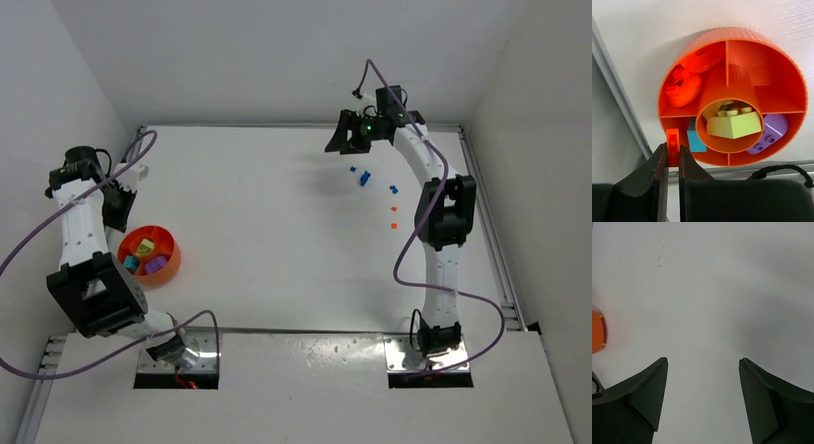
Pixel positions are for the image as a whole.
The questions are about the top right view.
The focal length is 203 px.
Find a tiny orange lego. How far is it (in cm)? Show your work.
Pixel: (672, 141)
Opposite edges: (672, 129), (674, 166)
Apparent span = sqrt((674 - 672)^2 + (166 - 129)^2) = 37 px
Real span ≈ 2.5 cm
Depth = focal length * real span / apparent span = 203 * 2.5 / 37 = 13.7 cm
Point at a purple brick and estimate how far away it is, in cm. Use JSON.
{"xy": [768, 135], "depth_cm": 22.0}
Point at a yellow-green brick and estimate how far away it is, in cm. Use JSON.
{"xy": [734, 124], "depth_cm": 17.4}
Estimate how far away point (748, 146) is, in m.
0.197
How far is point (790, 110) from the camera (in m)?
0.197
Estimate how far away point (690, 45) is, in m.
0.208
